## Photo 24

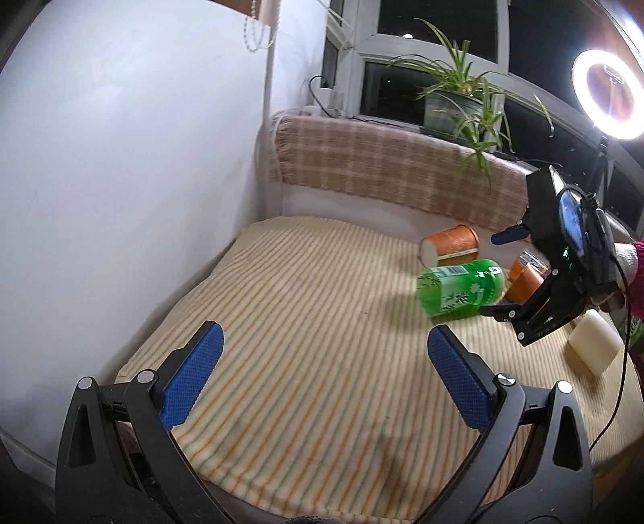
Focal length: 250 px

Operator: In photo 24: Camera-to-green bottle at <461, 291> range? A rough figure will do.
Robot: 26 centimetres.
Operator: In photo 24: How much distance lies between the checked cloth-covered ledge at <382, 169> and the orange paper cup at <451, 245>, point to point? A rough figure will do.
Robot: 18 centimetres.
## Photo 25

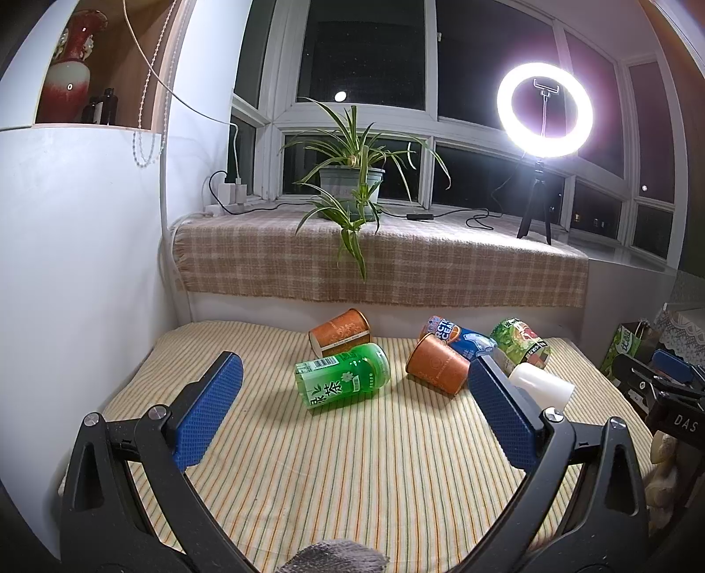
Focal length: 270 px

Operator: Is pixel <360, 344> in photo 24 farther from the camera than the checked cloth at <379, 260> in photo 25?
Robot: No.
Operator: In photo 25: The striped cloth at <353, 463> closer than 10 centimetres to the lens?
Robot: No.
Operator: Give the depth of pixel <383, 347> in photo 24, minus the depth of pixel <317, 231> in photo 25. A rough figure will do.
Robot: -22 centimetres.
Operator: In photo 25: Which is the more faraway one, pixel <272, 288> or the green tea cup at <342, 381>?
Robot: Pixel <272, 288>.
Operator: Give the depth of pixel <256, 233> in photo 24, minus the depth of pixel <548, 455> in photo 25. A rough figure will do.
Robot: 38 centimetres.
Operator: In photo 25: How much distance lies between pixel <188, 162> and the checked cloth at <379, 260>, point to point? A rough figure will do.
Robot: 48 centimetres.
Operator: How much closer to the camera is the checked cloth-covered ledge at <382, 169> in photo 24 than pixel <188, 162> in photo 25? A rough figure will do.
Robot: 8 centimetres.
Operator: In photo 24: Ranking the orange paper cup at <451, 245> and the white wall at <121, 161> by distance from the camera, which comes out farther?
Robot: The orange paper cup.
